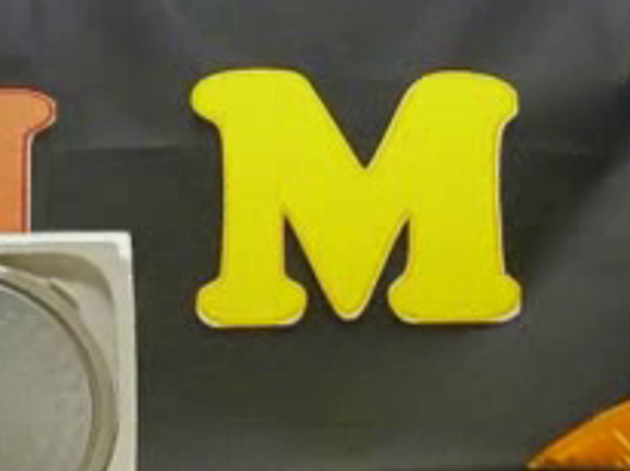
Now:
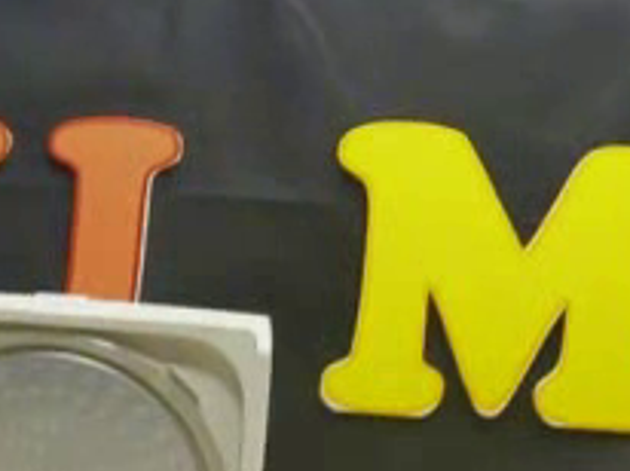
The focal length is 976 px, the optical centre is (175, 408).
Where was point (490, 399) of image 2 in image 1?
[349, 303]
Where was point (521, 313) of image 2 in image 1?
[369, 227]
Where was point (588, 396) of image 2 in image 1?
[437, 293]
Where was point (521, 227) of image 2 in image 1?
[361, 152]
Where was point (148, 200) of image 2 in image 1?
[28, 159]
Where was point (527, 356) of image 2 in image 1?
[378, 264]
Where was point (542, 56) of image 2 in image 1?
[371, 0]
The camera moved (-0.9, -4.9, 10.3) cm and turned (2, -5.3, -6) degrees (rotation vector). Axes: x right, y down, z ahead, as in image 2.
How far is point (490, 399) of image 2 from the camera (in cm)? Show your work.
Same point in image 1: (349, 303)
Lens distortion: too large to triangulate
Depth by eye ≈ 83.9 cm
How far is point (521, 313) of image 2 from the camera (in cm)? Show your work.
Same point in image 1: (369, 227)
Lens distortion: too large to triangulate
Depth by eye ≈ 83.2 cm
